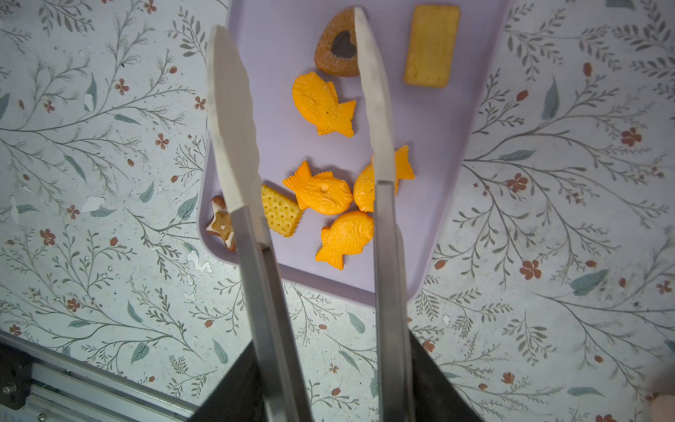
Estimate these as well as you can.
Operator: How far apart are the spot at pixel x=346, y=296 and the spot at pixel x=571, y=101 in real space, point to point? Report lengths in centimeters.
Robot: approximately 25.2 cm
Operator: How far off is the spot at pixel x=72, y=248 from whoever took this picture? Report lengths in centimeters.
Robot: approximately 26.6 cm
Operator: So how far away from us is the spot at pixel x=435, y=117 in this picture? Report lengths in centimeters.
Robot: approximately 21.0 cm
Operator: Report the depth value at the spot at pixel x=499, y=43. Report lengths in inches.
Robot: approximately 7.8 in
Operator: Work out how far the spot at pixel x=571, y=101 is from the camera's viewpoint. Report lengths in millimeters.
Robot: approximately 198 mm
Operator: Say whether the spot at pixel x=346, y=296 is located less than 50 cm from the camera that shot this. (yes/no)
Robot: yes
